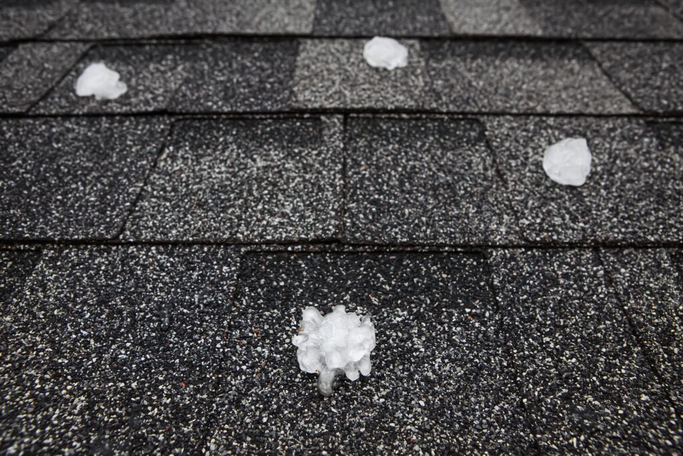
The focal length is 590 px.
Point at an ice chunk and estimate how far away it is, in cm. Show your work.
Location: (335, 344)
Opposite edges: (291, 338), (373, 348)
Size in pixels = √((373 − 291)² + (348 − 338)²) = 83 px
Real size ≈ 4.1 cm
Depth = focal length × real size ÷ size in pixels = 590 × 4.1 ÷ 83 = 29.1 cm
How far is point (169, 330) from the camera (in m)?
0.307
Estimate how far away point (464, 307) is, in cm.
31.6
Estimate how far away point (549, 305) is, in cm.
31.7
